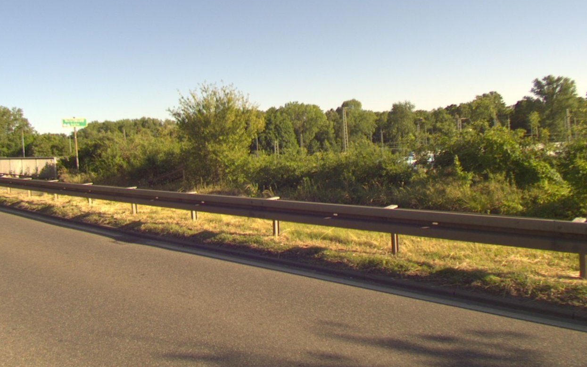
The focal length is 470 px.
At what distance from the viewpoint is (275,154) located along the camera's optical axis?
580 inches

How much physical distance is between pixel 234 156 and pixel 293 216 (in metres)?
6.70

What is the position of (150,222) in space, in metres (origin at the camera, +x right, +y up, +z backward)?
(-2.82, -0.75, -9.11)

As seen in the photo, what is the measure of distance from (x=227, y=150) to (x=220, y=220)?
15.5 ft

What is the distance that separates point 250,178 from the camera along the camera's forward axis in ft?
42.5

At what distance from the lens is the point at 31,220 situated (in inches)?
416

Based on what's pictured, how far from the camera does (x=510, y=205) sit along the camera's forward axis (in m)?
8.79

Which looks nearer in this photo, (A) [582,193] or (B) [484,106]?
(A) [582,193]

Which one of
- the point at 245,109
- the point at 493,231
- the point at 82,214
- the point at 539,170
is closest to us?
the point at 493,231

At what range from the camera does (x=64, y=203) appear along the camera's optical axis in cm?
1239

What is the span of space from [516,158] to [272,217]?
556cm

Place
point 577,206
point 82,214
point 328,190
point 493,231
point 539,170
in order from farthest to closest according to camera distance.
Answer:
1. point 328,190
2. point 82,214
3. point 539,170
4. point 577,206
5. point 493,231

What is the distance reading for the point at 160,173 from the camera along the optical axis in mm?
15412

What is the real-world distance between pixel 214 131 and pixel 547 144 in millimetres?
8251

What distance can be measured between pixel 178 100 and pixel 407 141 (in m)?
7.07

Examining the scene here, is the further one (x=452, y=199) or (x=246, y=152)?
(x=246, y=152)

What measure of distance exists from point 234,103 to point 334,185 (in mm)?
4070

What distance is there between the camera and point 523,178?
31.4 ft

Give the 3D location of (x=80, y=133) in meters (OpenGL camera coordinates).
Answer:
(-8.72, 1.98, -18.41)

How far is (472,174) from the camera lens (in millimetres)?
9578

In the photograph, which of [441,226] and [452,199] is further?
[452,199]

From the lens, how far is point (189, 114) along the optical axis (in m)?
14.0

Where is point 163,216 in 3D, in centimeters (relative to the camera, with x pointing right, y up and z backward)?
(-268, -67, -955)
